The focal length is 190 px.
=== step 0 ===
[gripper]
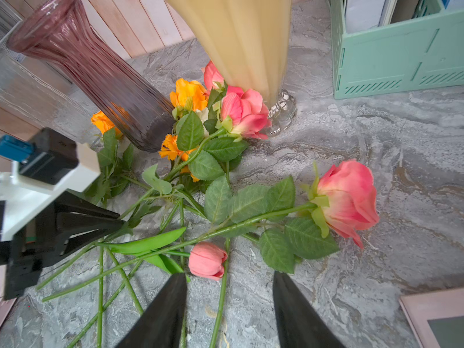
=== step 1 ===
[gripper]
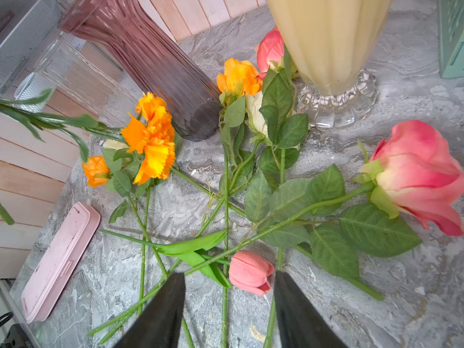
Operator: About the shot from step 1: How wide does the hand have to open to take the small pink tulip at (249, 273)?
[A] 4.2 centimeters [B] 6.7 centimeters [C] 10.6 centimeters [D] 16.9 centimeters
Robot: [A] 4.2 centimeters
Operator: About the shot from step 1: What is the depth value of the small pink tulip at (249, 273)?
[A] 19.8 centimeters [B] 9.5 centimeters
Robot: [A] 19.8 centimeters
